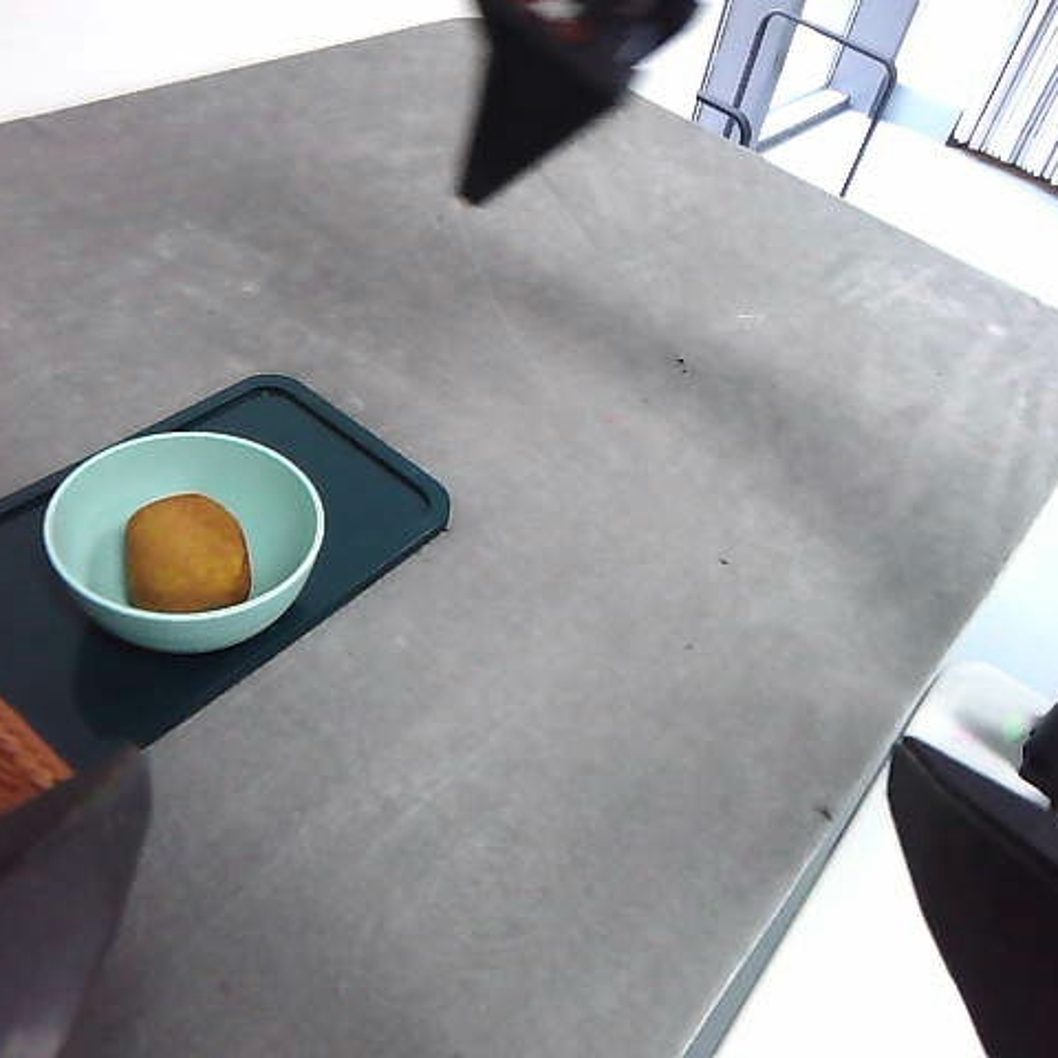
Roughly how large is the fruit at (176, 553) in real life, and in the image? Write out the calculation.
Physical span ≈ 5.6 cm
Edge pixels: (124, 553), (247, 553)
Span in pixels = 247 − 124 = 123 px
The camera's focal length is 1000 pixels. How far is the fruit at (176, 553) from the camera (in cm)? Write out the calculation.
Depth = focal length × physical span / span in pixels = 1000 × 5.6 / 123 = 45.5 cm
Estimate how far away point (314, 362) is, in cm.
65.4
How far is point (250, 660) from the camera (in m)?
0.48
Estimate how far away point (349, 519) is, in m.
0.56
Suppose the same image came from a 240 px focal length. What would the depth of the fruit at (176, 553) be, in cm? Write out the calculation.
Depth = focal length × physical span / span in pixels = 240 × 5.6 / 123 = 10.9 cm
